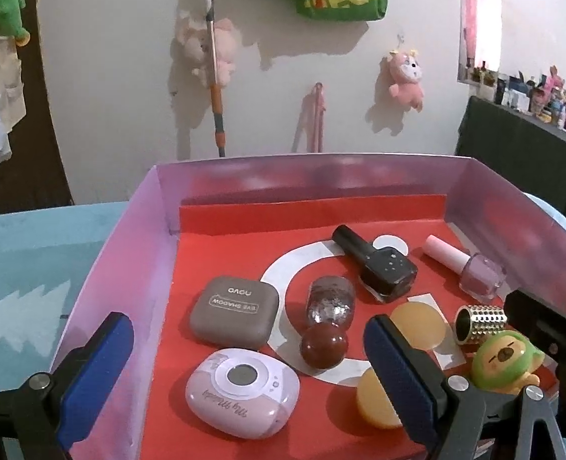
1. In three-dimensional space, how far apart are the surface at (295, 92) and the surface at (79, 71)? (Unit: metres) Format: JSON
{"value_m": 0.835}
2. Can you tell how far the surface at (6, 362) is from the camera? (Unit: metres) Format: JSON
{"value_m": 0.133}
3. Depth-wise, which is further back, the surface at (313, 164) or the surface at (295, 92)? Format: JSON
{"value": "surface at (295, 92)"}
4. I'd like the distance from the camera to the surface at (40, 150). (Unit: metres) Format: JSON
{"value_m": 0.862}
5. Tell me how far into the scene the surface at (299, 425) sits, measured from the camera. (Unit: metres) Format: JSON
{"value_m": 0.131}
6. From where this photo was taken, how far away is the surface at (79, 71)? (Unit: metres) Format: JSON
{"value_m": 0.862}
7. Straight-line distance, the surface at (40, 150) to the surface at (299, 425)? (Unit: metres) Format: JSON
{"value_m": 1.228}
8. What is the distance between the camera and the surface at (420, 113)? (Unit: metres) Format: JSON
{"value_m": 1.208}
